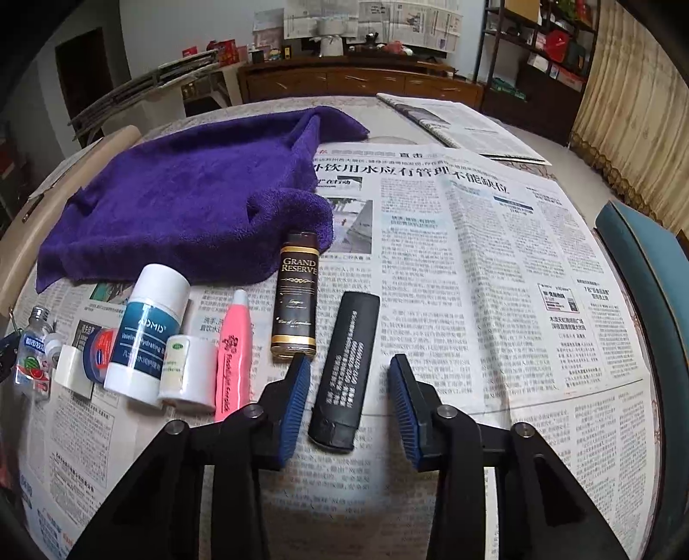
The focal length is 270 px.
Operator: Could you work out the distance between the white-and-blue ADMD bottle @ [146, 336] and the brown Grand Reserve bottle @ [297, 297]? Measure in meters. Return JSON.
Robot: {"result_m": 0.083}
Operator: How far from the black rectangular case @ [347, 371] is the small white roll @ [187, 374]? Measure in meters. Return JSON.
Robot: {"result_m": 0.073}
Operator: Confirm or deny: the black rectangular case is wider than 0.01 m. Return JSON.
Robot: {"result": true}
